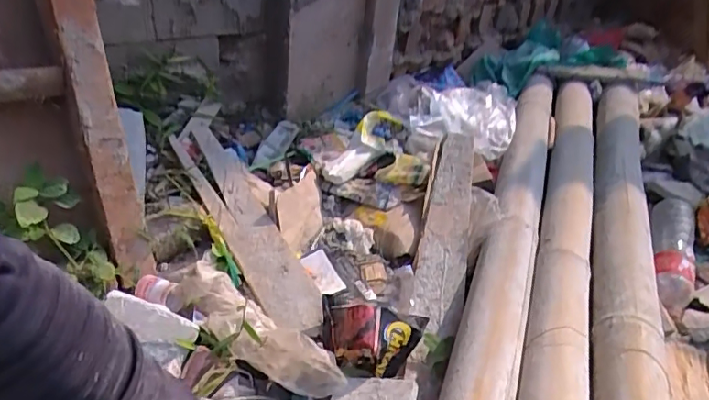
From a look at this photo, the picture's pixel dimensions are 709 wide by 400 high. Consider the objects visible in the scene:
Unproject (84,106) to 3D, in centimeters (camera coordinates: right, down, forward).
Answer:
(-33.3, -11.5, 66.6)

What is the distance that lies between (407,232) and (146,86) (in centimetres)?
57.4

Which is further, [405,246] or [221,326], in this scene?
[405,246]

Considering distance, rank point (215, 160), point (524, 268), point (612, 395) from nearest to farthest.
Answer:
1. point (612, 395)
2. point (524, 268)
3. point (215, 160)

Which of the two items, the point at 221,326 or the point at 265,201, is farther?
the point at 265,201

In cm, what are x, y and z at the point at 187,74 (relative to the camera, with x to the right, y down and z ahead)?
(-33.2, -24.8, 107.0)

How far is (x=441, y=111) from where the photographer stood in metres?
1.01

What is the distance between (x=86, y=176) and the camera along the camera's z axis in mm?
689

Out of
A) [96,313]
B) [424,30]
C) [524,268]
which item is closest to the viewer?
[96,313]

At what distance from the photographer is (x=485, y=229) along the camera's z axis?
33.51 inches

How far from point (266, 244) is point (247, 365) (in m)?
0.21

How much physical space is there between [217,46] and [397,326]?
69.2 centimetres

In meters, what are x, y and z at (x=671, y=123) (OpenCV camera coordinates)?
(0.691, -0.167, 1.175)

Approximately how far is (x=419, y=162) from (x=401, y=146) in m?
0.07

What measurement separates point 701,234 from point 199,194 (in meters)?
0.85

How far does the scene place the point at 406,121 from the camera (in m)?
0.99

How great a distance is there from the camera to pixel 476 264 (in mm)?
815

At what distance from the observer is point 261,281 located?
2.523ft

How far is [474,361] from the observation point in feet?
2.09

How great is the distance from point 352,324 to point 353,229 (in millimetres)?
250

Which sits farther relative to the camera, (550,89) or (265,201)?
(550,89)

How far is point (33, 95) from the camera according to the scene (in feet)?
2.14

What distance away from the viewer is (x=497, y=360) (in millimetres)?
627
